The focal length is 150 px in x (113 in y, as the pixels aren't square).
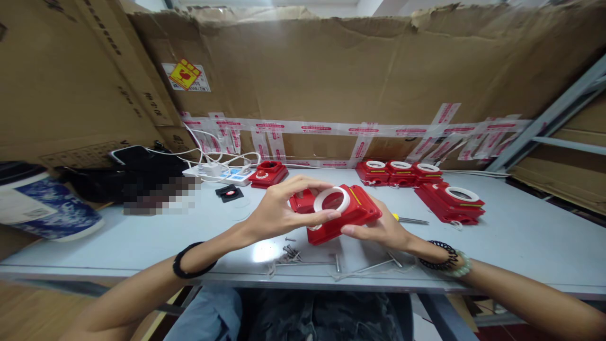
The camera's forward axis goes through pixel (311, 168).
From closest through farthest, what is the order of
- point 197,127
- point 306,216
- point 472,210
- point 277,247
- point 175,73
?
point 306,216 → point 277,247 → point 472,210 → point 175,73 → point 197,127

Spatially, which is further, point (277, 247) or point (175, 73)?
point (175, 73)

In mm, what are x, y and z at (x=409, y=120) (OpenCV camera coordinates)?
(261, -171, 399)

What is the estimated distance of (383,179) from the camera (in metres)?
0.436

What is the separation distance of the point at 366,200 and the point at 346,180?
290 millimetres

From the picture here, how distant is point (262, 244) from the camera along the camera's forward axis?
266 mm

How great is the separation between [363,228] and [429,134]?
1.414 ft

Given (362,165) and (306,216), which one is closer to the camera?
(306,216)

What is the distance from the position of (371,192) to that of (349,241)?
7.73 inches

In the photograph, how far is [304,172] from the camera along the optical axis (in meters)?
0.522

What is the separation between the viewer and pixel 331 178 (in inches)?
19.06

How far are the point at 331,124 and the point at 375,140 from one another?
148 millimetres

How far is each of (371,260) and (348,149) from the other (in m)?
0.365

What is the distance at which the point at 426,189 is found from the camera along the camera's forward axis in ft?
1.238

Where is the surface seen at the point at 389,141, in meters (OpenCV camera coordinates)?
(0.233, -0.109, 0.446)

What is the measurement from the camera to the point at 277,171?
43.9 cm

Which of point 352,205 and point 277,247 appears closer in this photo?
point 352,205

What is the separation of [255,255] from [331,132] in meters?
0.399

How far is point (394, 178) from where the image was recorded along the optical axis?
1.420 feet

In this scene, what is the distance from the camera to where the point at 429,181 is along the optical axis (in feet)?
1.387

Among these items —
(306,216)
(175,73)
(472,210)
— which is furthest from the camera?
(175,73)

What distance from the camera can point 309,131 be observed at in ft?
1.396

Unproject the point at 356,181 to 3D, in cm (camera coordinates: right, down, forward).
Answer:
(14.2, 4.9, 47.4)
